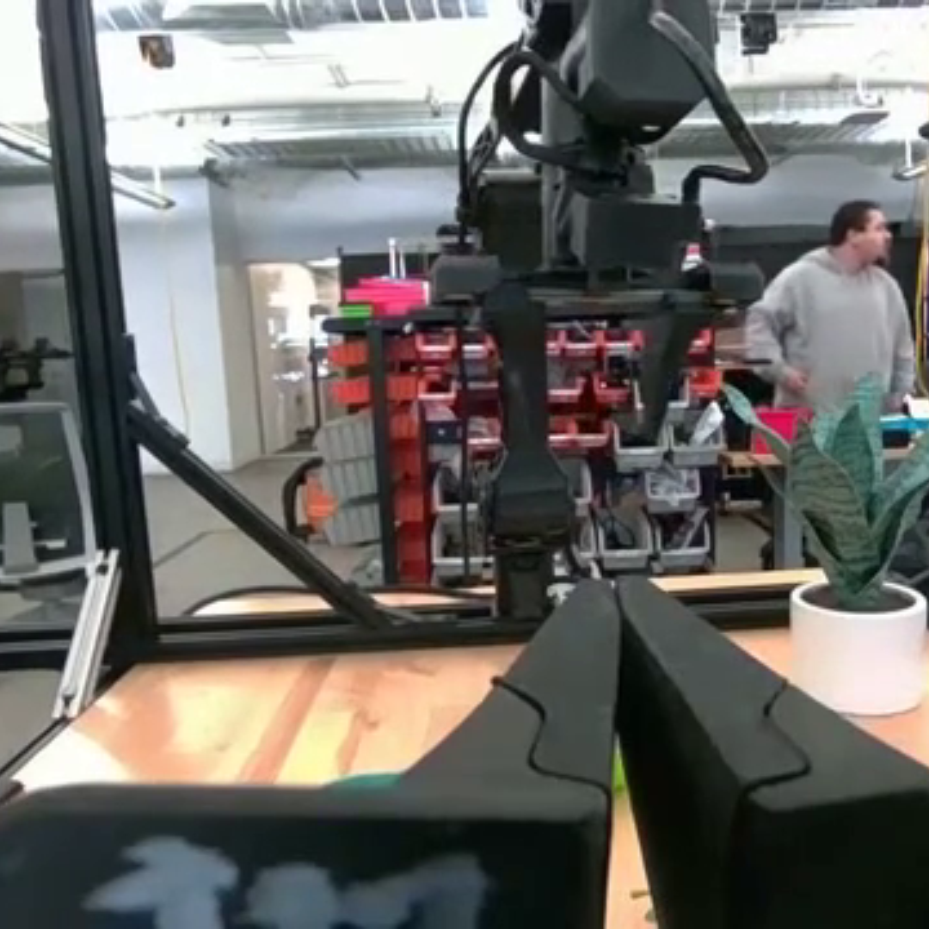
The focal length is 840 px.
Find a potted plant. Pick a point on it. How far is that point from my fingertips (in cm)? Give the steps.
Where the fingertips would meet: pixel (607, 610), depth: about 10.9 cm
Potted plant: pixel (852, 501), depth: about 57.7 cm
Forward = object depth - fingertip depth = 57.7 - 10.9 = 46.8 cm
Right of the fingertips: about 21.4 cm
Down from the fingertips: about 0.6 cm
Total distance = sqrt(forward^2 + right^2 + down^2) = sqrt(46.8^2 + 21.4^2 + 0.6^2) = 51.5 cm
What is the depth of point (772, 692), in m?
0.07
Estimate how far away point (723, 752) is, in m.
0.06
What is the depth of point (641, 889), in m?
0.41
